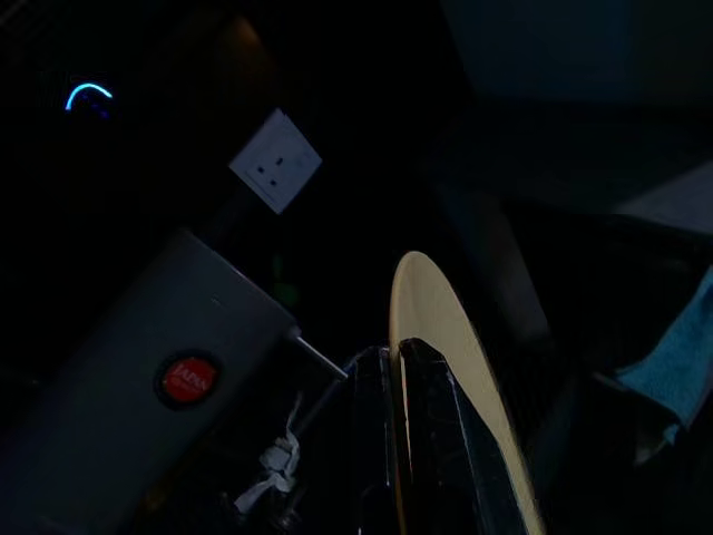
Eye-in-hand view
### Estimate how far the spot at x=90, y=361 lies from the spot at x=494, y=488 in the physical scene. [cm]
Straight-line distance, the spot at x=494, y=488 to the spot at x=90, y=361: 31.9 cm.

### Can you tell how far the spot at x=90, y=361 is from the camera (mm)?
The distance between the lens and the spot at x=90, y=361 is 307 mm.

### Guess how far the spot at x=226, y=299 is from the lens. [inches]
Measured from the camera, the spot at x=226, y=299 is 13.0 in away.

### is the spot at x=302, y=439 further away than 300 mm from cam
yes

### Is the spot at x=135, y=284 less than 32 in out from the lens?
yes

